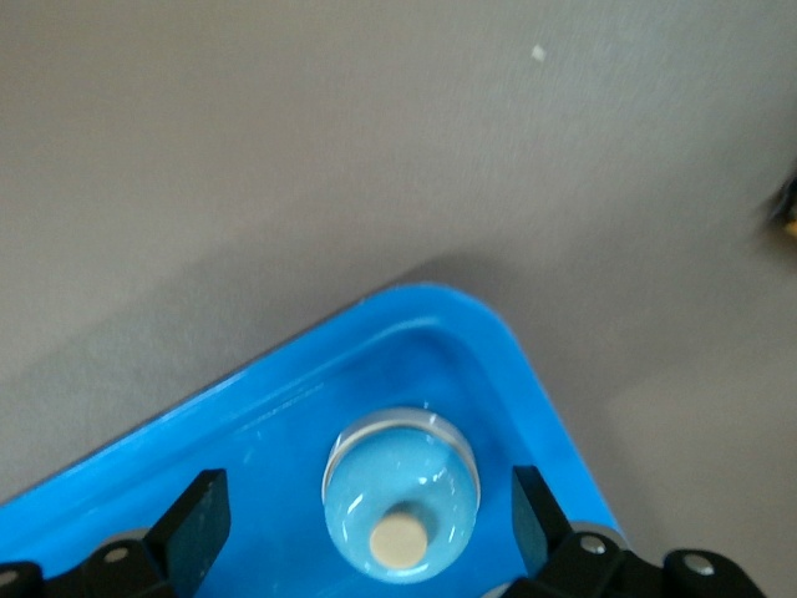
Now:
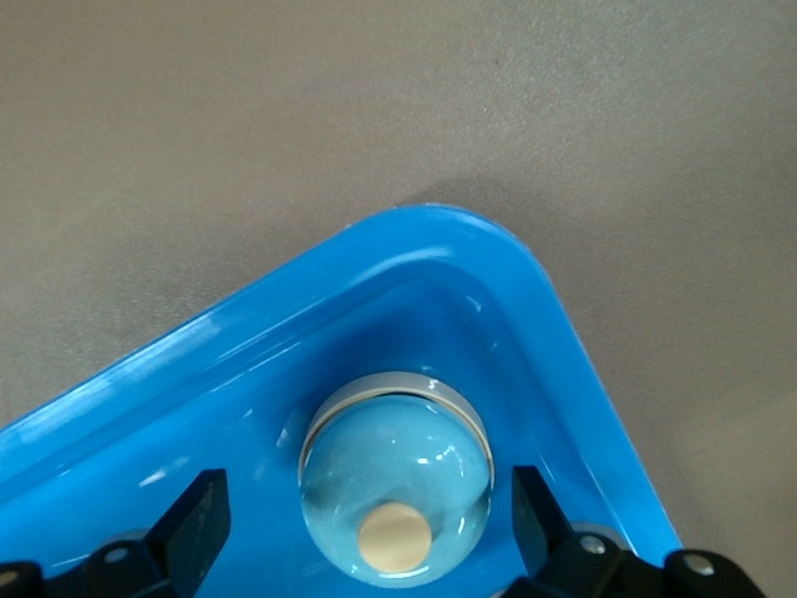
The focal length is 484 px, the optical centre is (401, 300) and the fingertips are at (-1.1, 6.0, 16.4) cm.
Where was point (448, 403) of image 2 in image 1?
[441, 432]
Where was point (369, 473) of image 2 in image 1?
[379, 490]
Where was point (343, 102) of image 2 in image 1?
[359, 198]
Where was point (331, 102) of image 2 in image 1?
[350, 198]
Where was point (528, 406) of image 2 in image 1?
[505, 433]
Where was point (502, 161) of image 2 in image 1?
[481, 240]
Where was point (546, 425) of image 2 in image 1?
[515, 444]
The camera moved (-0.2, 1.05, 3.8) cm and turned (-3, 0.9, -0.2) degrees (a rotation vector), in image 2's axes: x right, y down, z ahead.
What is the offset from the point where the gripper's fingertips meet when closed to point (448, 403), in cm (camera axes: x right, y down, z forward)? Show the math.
Same point in image 1: (441, 432)
Lens distortion: small
Without the rotation = (441, 432) rotated by (3, -0.9, 0.2) degrees = (432, 405)
Shift in x = 432 − 448 = -16 px
Pixels from centre = 432 − 401 = 31 px
Depth = (focal length × move right − pixels from centre × move ahead) ÷ shift = (484 × (-0.2) − 31 × 3.8) ÷ (-16) = (-96.8 − 117.8) ÷ (-16) = -214.6 ÷ (-16) = 13.4 cm
Right of the camera = (x − centre x) × depth ÷ focal length = (448 − 401) × 13.4 ÷ 484 = 1.3 cm
Down from the camera = (y − centre y) × depth ÷ focal length = (403 − 300) × 13.4 ÷ 484 = 2.9 cm
From the fingertips = (right, down, depth) − fingertips = (1.3, 2.9, 13.4) − (-1.1, 6.0, 16.4) = (2.4, -3.1, -3.0) cm
Would closing now pinch that exact spot? no
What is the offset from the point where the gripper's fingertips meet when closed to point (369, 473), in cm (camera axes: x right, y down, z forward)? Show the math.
Same point in image 1: (379, 490)
Lens distortion: small, but there's too little parallax to triangulate reliably
Estimated depth ≈ 12.9 cm
Right of the camera = (x − centre x) × depth ÷ focal length = (369 − 401) × 12.9 ÷ 484 = -0.9 cm
Down from the camera = (y − centre y) × depth ÷ focal length = (473 − 300) × 12.9 ÷ 484 = 4.6 cm
From the fingertips = (right, down, depth) − fingertips = (-0.9, 4.6, 12.9) − (-1.1, 6.0, 16.4) = (0.2, -1.4, -3.5) cm
Would closing now pinch that exact spot? maybe
